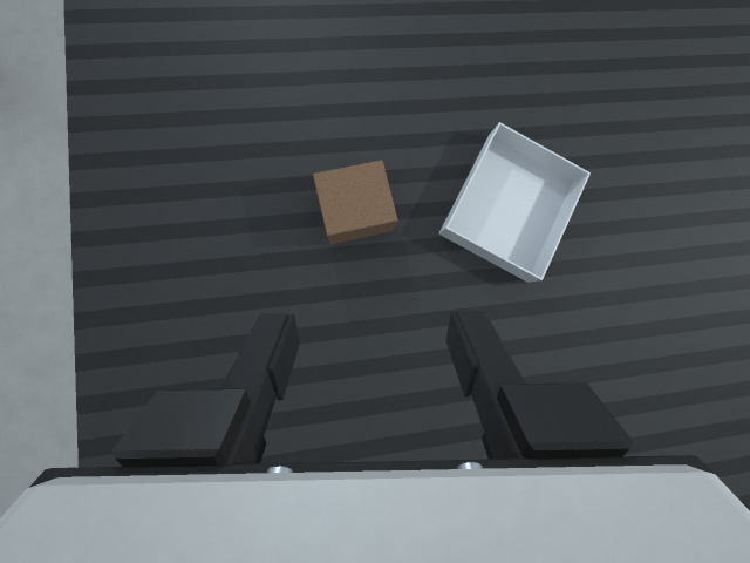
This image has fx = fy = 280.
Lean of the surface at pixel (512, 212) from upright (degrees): 90°
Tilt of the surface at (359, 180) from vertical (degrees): 90°
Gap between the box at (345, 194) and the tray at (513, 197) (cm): 5 centimeters
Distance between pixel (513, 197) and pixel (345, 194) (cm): 20 centimeters
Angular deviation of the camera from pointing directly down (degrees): 7°
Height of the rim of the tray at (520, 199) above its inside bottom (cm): 2 centimeters
